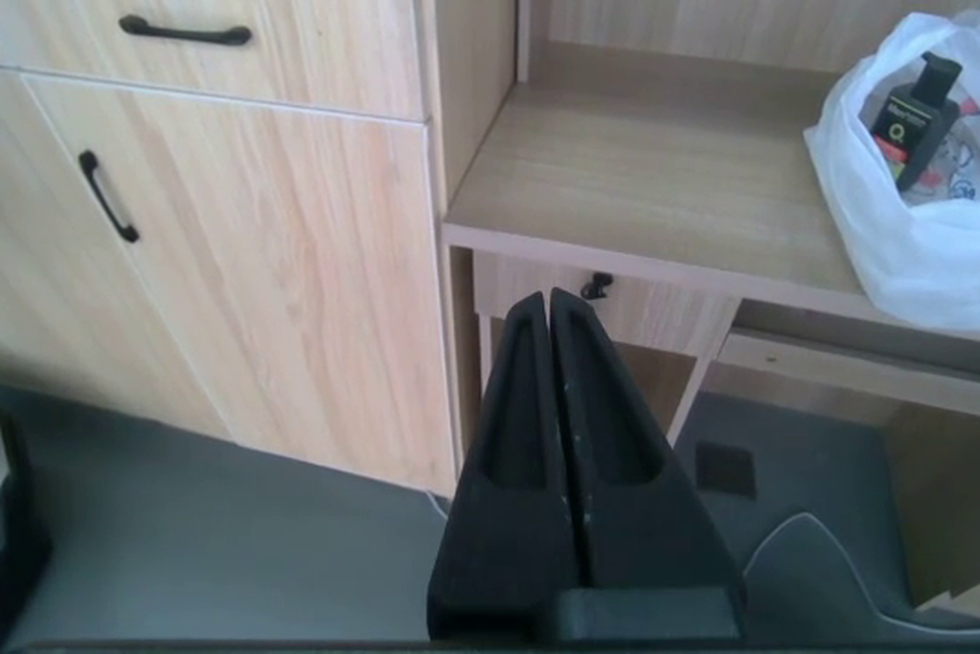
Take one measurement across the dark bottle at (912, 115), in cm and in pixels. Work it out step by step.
Actual size ≈ 5.5 cm
Edges: (887, 100), (942, 135)
Apparent size = √((942 - 887)² + (135 - 100)²) = 65 px
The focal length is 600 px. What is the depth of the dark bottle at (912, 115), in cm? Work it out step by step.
Distance from the camera = focal length · actual size / apparent size = 600 · 5.5 / 65 = 50.8 cm
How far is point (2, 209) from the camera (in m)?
0.668
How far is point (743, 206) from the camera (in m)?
0.559
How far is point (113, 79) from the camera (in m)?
0.505
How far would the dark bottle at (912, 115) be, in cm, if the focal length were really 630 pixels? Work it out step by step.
Distance from the camera = focal length · actual size / apparent size = 630 · 5.5 / 65 = 53.3 cm
